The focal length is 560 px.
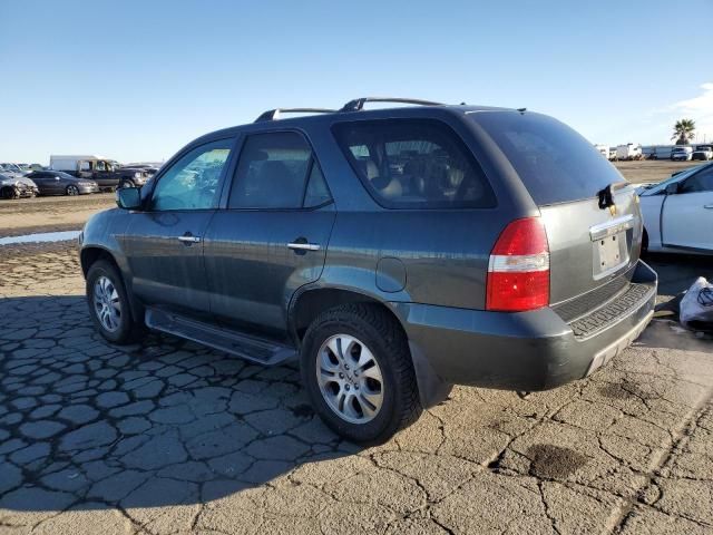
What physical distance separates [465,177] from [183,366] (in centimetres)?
279

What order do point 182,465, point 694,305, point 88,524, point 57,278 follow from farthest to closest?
point 57,278
point 694,305
point 182,465
point 88,524

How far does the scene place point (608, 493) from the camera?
8.55 feet

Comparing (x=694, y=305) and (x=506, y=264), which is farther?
(x=694, y=305)

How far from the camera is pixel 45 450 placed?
3158 millimetres

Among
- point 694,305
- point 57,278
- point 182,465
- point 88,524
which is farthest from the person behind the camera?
point 57,278

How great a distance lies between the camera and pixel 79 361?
14.9 ft

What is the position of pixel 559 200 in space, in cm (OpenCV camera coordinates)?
(100, -33, 278)

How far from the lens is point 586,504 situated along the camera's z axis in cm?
253

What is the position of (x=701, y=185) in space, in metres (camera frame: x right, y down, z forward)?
(4.24, -1.01, 6.91)

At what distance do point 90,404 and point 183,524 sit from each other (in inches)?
63.5

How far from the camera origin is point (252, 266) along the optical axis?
3.56 metres

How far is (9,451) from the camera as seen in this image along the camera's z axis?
124 inches

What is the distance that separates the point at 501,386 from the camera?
269 centimetres

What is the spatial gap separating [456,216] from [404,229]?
270 millimetres

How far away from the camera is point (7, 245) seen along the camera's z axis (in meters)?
11.5

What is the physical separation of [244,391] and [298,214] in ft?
4.45

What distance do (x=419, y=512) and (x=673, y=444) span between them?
1.50m

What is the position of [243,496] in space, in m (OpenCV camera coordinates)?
(-0.54, 1.10, 2.69)

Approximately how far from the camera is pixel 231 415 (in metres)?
3.53

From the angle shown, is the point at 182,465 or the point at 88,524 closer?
the point at 88,524

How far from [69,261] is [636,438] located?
29.7 ft
